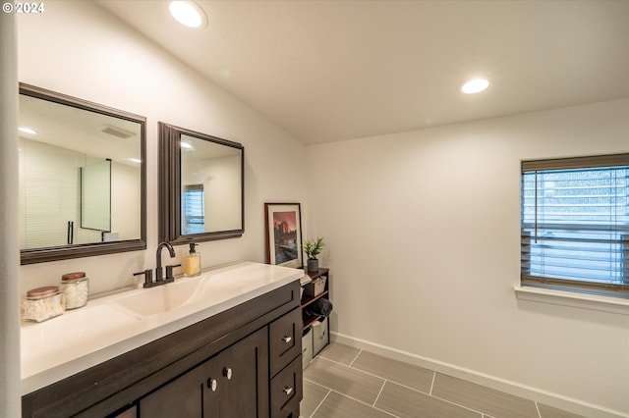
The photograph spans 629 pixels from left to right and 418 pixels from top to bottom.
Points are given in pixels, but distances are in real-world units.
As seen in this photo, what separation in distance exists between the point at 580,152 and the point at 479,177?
0.59 metres

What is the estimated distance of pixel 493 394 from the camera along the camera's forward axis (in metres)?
1.91

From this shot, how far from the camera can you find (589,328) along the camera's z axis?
1703mm

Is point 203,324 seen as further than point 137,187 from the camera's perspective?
No

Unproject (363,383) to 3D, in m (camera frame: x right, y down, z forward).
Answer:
(0.40, 1.43, 2.06)

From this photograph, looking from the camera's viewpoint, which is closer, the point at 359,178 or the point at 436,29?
the point at 436,29

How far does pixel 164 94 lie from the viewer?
154 cm

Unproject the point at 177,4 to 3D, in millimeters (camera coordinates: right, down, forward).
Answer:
(-673, -1006, 1235)

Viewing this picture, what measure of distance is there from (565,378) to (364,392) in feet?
4.64

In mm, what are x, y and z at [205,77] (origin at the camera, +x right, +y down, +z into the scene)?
(-767, -934, 1777)

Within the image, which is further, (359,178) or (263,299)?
(359,178)

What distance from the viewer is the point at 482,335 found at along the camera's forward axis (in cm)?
202

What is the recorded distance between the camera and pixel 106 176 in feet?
4.19

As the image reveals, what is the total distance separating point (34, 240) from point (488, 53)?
2.34 m

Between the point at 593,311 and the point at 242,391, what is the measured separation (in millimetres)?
2286

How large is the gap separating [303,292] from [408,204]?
1.30 m

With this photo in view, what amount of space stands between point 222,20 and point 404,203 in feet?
6.22

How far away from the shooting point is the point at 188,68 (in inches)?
65.9

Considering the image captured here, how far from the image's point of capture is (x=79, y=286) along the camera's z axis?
1.10 m

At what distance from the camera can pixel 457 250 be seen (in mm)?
2104

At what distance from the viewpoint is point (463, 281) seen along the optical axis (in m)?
2.08
